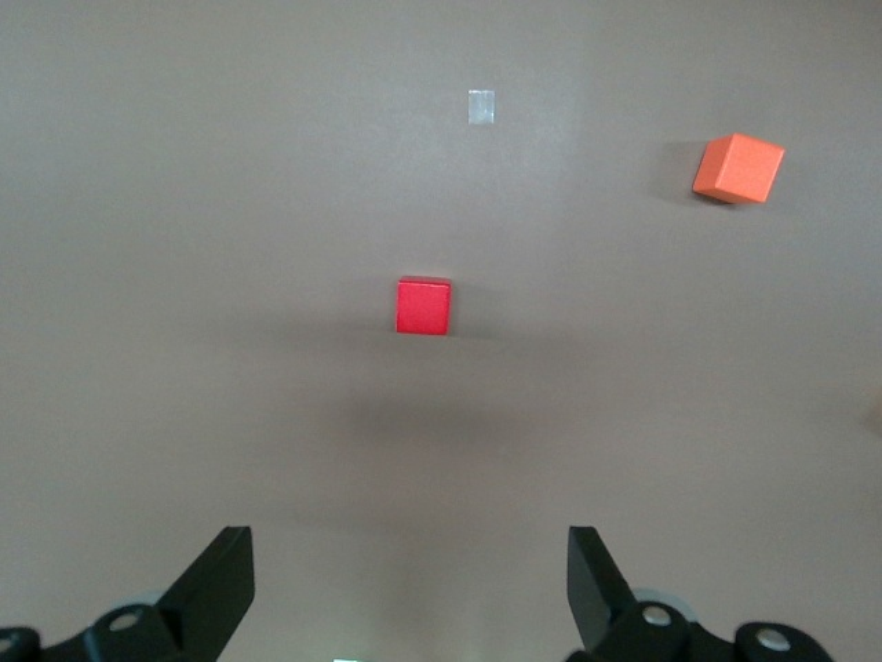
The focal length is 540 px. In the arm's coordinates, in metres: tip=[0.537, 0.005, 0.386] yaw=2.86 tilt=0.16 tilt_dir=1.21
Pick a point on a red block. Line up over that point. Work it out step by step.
Red block: at (423, 297)
Going straight down, the gripper lands at: (438, 313)
Gap right in the image ≈ -0.013 m
Gap up in the image ≈ 0.016 m
Image right, in the arm's axes = (cos(yaw), sin(yaw)) = (cos(2.86), sin(2.86)) = (-0.961, 0.278)
Image up, in the arm's axes = (-sin(yaw), cos(yaw)) = (-0.278, -0.961)
Move = gap right · image right + gap up · image up = -0.013 · (-0.961, 0.278) + 0.016 · (-0.278, -0.961) = (0.008, -0.019) m
New position = tip + move = (0.537, 0.005) + (0.008, -0.019) = (0.545, -0.014) m
Length of the move = √(0.008² + (-0.019)²) = 0.021 m
Lined up already (within 0.02 m)? 0.021 ≥ 0.02, so no
